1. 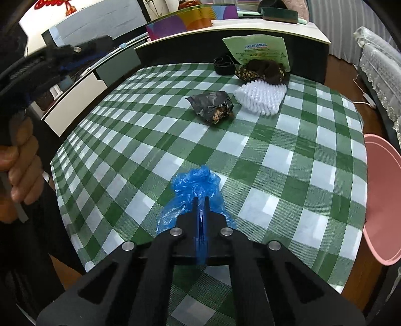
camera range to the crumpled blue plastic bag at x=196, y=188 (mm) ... 130
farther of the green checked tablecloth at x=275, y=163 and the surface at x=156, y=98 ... surface at x=156, y=98
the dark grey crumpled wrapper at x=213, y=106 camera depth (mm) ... 200
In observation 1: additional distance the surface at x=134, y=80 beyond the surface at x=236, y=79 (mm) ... 161
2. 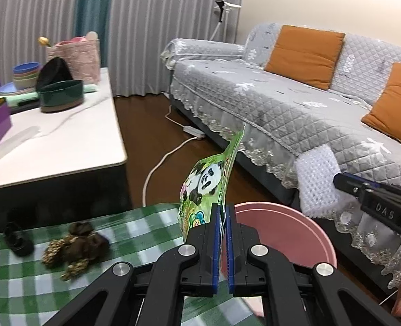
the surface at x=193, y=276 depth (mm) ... 71
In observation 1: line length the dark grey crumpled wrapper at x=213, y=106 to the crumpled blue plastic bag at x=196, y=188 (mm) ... 123
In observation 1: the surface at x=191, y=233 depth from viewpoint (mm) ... 82
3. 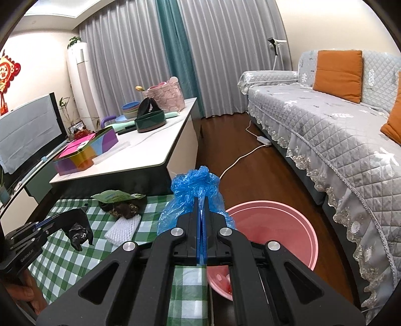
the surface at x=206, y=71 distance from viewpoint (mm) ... 1818
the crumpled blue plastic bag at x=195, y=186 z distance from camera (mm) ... 133
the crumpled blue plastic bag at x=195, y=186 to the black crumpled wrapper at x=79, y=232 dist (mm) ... 198
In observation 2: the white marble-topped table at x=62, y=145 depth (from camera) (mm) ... 310
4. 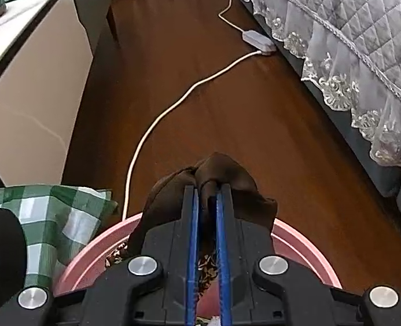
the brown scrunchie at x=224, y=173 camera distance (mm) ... 132
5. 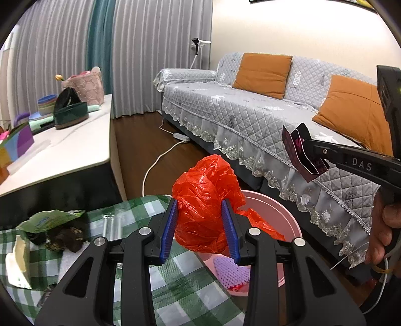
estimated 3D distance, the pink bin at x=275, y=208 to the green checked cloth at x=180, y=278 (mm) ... 273
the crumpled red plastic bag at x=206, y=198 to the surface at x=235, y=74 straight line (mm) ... 1644
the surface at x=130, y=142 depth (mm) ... 1206
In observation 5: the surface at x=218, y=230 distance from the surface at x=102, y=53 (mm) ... 2094
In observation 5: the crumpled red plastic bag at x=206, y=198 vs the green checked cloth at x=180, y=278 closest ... crumpled red plastic bag
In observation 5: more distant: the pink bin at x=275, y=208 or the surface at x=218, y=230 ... pink bin at x=275, y=208
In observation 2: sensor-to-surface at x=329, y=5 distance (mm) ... 966
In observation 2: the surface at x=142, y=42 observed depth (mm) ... 1773
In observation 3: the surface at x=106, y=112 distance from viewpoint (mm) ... 2017
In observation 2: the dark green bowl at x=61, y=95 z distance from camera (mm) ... 436
